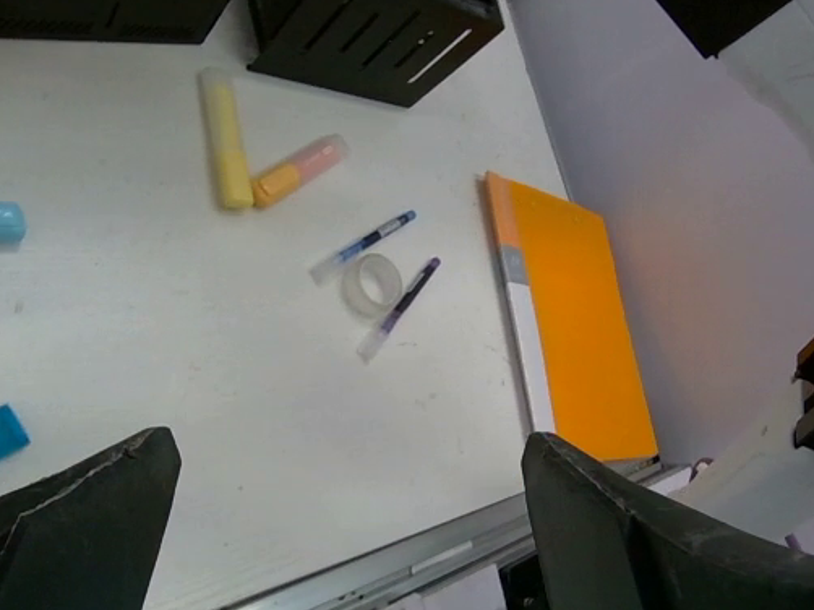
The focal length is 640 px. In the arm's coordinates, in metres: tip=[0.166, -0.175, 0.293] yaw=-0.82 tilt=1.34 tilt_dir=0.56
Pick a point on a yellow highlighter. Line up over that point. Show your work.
Yellow highlighter: pixel (224, 140)
Spot straight below the gripper: (42, 548)
Offset right in the image ≈ 0.063 m
Offset up in the image ≈ 0.301 m
Image right, in the arm's axes = (cos(yaw), sin(yaw)) = (cos(-0.82), sin(-0.82)) = (0.682, -0.731)
Image up, in the arm's axes = (-sin(yaw), cos(yaw)) = (0.731, 0.682)
Move = offset right * image right + offset up * image up = 0.063 * (0.682, -0.731) + 0.301 * (0.731, 0.682) = (0.263, 0.159) m
Target = tip + move = (0.166, -0.175) + (0.263, 0.159) = (0.429, -0.016) m
Distance to move = sqrt(0.263^2 + 0.159^2) = 0.307 m
Lined up before the move (within 0.02 m)? 0.307 >= 0.02, so no
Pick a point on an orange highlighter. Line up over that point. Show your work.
Orange highlighter: pixel (299, 169)
Spot straight below the gripper: (42, 548)
Offset right in the image ≈ 0.129 m
Offset up in the image ≈ 0.307 m
Image right, in the arm's axes = (cos(yaw), sin(yaw)) = (cos(-0.82), sin(-0.82)) = (0.682, -0.731)
Image up, in the arm's axes = (-sin(yaw), cos(yaw)) = (0.731, 0.682)
Move = offset right * image right + offset up * image up = 0.129 * (0.682, -0.731) + 0.307 * (0.731, 0.682) = (0.312, 0.115) m
Target = tip + move = (0.166, -0.175) + (0.312, 0.115) = (0.478, -0.060) m
Distance to move = sqrt(0.312^2 + 0.115^2) = 0.333 m
Lined up before the move (within 0.02 m)? 0.333 >= 0.02, so no
